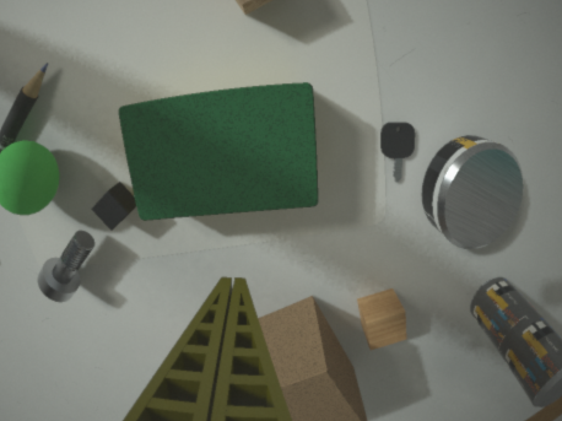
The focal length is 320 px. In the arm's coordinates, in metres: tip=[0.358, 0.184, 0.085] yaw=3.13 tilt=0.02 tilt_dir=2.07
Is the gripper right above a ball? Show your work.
Ball: at (25, 178)
Spot straight below the gripper: (246, 200)
Offset right in the picture: about -0.151 m
Offset up in the picture: about 0.019 m
Picture right, in the arm's axes = (cos(yaw), sin(yaw)) = (cos(3.13), sin(3.13)) = (-1.000, 0.012)
Picture up, in the arm's axes = (-sin(yaw), cos(yaw)) = (-0.012, -1.000)
Move = offset right * picture right + offset up * picture up = -0.151 * (-1.000, 0.012) + 0.019 * (-0.012, -1.000) = (0.151, -0.021) m
Goal = tip + move = (0.358, 0.184) + (0.151, -0.021) = (0.509, 0.163) m
Distance to move = sqrt(0.151^2 + (-0.021)^2) = 0.152 m
Lined up (within 0.02 m)? 0.152 >= 0.02, so no
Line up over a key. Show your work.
Key: at (398, 144)
Spot straight below the gripper: (246, 200)
Offset right in the picture: about 0.106 m
Offset up in the picture: about 0.034 m
Picture right, in the arm's axes = (cos(yaw), sin(yaw)) = (cos(3.13), sin(3.13)) = (-1.000, 0.012)
Picture up, in the arm's axes = (-sin(yaw), cos(yaw)) = (-0.012, -1.000)
Move = offset right * picture right + offset up * picture up = 0.106 * (-1.000, 0.012) + 0.034 * (-0.012, -1.000) = (-0.106, -0.033) m
Goal = tip + move = (0.358, 0.184) + (-0.106, -0.033) = (0.252, 0.151) m
Distance to move = sqrt((-0.106)^2 + (-0.033)^2) = 0.111 m
Lined up before the move (within 0.02 m)? 0.111 >= 0.02, so no
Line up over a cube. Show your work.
Cube: at (114, 205)
Spot straight below the gripper: (246, 200)
Offset right in the picture: about -0.095 m
Offset up in the picture: about -0.010 m
Picture right, in the arm's axes = (cos(yaw), sin(yaw)) = (cos(3.13), sin(3.13)) = (-1.000, 0.012)
Picture up, in the arm's axes = (-sin(yaw), cos(yaw)) = (-0.012, -1.000)
Move = offset right * picture right + offset up * picture up = -0.095 * (-1.000, 0.012) + (-0.010) * (-0.012, -1.000) = (0.095, 0.009) m
Goal = tip + move = (0.358, 0.184) + (0.095, 0.009) = (0.453, 0.193) m
Distance to move = sqrt(0.095^2 + 0.009^2) = 0.095 m
Lined up before the move (within 0.02 m)? 0.095 >= 0.02, so no
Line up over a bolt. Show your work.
Bolt: at (65, 269)
Spot straight below the gripper: (246, 200)
Offset right in the picture: about -0.150 m
Offset up in the picture: about -0.065 m
Picture right, in the arm's axes = (cos(yaw), sin(yaw)) = (cos(3.13), sin(3.13)) = (-1.000, 0.012)
Picture up, in the arm's axes = (-sin(yaw), cos(yaw)) = (-0.012, -1.000)
Move = offset right * picture right + offset up * picture up = -0.150 * (-1.000, 0.012) + (-0.065) * (-0.012, -1.000) = (0.151, 0.063) m
Goal = tip + move = (0.358, 0.184) + (0.151, 0.063) = (0.509, 0.247) m
Distance to move = sqrt(0.151^2 + 0.063^2) = 0.164 m
Lined up before the move (within 0.02 m)? 0.164 >= 0.02, so no
